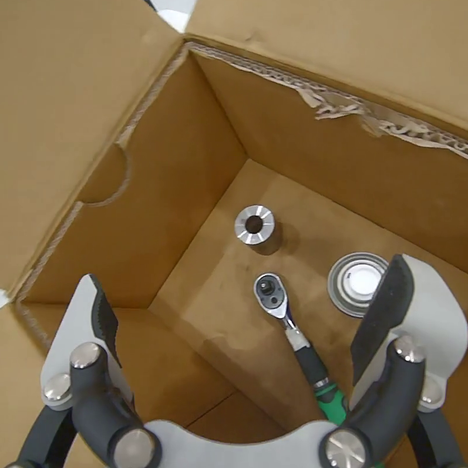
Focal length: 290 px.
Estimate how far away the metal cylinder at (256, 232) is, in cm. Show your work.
Real span ≈ 3.7 cm
Edge pixels: (245, 244), (273, 216)
Span in pixels = √((273 − 245)² + (244 − 216)²) = 40 px
Depth = focal length × real span ÷ span in pixels = 290 × 3.7 ÷ 40 = 26.8 cm
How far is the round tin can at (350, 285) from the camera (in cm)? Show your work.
Real span ≈ 6.1 cm
Edge pixels: (339, 309), (367, 252)
Span in pixels = √((367 − 339)² + (309 − 252)²) = 64 px
Depth = focal length × real span ÷ span in pixels = 290 × 6.1 ÷ 64 = 27.6 cm
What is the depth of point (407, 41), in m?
0.135
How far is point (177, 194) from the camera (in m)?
0.281
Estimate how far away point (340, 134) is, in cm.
18.6
